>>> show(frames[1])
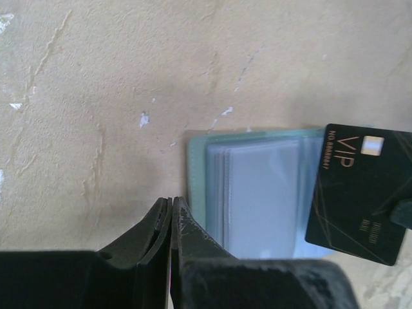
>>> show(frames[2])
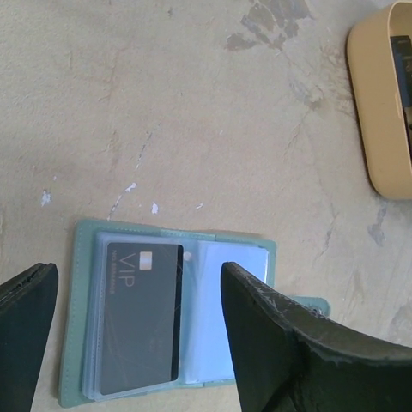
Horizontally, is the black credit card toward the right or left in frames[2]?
Left.
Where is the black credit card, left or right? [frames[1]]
Right.
